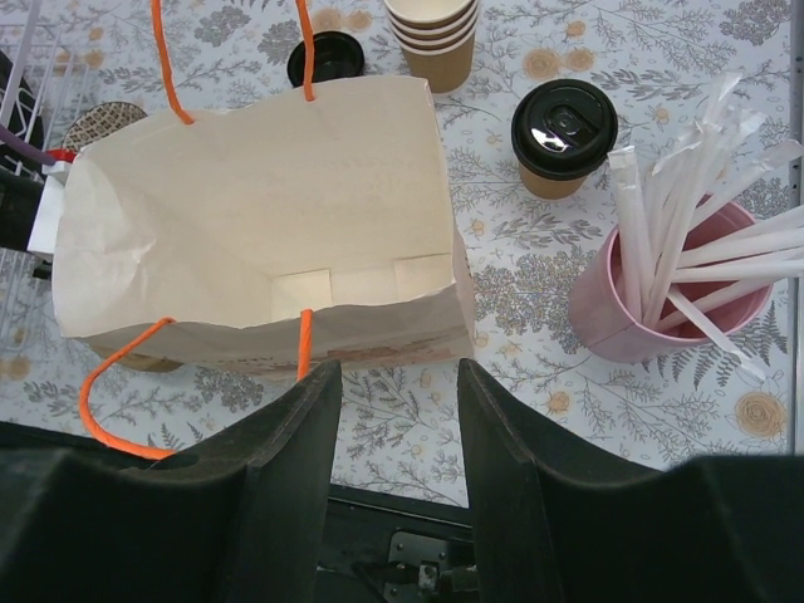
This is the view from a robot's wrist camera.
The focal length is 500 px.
Would you mind estimating how wide the black lid at <565, 122> is in cm? Digits only.
8.6
